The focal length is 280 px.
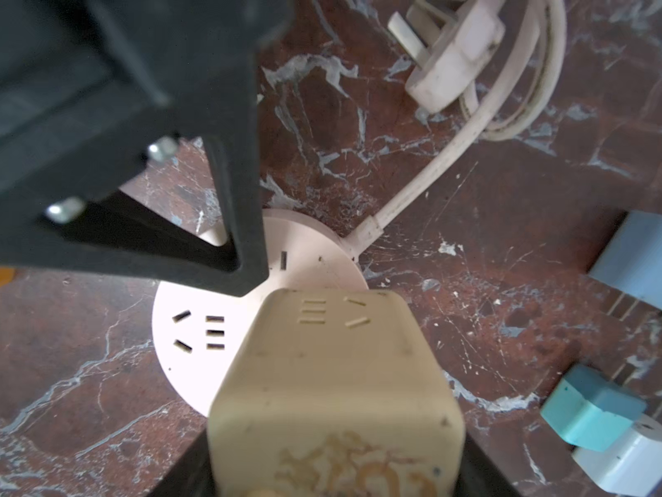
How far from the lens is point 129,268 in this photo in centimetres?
7.3

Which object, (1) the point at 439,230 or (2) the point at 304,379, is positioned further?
(1) the point at 439,230

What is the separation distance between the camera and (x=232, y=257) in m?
0.102

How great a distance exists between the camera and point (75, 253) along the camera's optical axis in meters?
0.061

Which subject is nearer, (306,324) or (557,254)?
(306,324)

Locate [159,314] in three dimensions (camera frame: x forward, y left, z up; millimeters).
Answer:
(122, 75, -27)

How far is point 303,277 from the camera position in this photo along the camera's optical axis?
121 millimetres

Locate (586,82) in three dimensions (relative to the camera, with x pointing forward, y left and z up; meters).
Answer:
(0.143, -0.131, 0.079)

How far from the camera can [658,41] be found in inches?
5.55

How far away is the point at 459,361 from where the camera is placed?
189 mm

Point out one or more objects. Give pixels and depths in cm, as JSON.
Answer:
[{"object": "plug", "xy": [329, 387], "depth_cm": 6.1}]

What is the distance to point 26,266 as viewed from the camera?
0.184 ft

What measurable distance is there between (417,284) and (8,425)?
0.252 meters

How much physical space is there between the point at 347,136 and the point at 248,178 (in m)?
0.078

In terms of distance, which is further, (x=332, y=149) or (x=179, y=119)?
(x=332, y=149)

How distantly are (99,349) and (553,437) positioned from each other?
0.331m

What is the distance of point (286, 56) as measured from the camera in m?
0.124

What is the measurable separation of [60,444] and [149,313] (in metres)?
0.105
